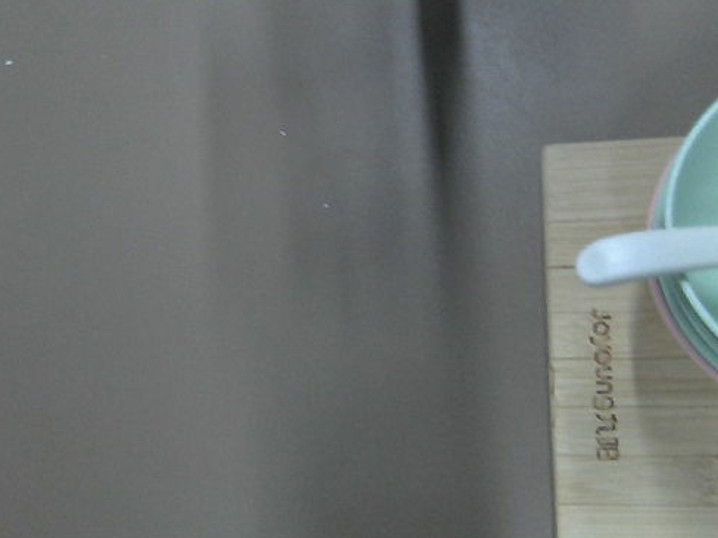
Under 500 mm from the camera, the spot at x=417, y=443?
yes
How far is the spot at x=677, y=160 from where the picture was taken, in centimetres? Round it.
24 cm
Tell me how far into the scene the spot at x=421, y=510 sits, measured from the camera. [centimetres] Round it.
33 cm
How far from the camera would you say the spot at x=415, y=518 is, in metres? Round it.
0.33 m
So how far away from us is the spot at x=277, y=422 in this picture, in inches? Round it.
14 in
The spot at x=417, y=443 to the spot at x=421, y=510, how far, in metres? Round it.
0.03 m
